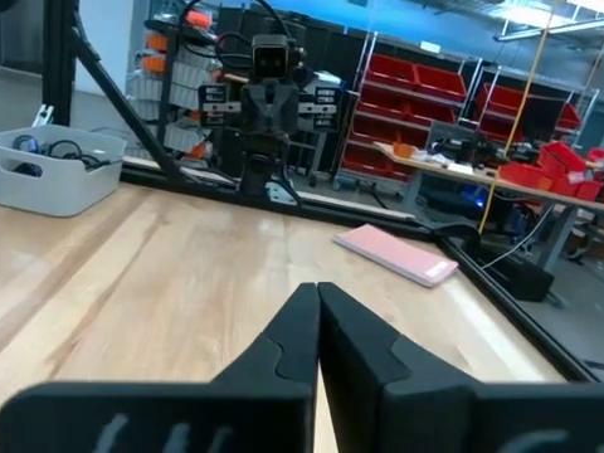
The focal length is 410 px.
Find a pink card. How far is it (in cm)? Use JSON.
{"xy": [414, 263], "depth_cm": 62.9}
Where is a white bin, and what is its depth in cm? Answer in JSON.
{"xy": [55, 194], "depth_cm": 52.2}
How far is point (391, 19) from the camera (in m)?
4.590
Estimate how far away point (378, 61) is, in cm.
428.6
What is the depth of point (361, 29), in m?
4.606
